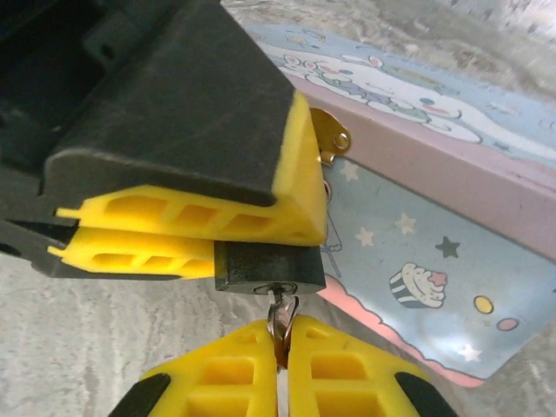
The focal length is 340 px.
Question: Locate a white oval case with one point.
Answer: No white oval case visible.

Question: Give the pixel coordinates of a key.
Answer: (x=281, y=320)

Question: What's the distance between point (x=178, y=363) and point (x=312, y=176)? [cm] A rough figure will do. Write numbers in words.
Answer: Five centimetres.

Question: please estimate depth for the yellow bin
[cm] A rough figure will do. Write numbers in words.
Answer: Not in view.

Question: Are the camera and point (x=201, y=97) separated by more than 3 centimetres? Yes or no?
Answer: Yes.

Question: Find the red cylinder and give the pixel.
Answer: Not visible.

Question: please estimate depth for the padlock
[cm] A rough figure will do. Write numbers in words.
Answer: Eight centimetres.

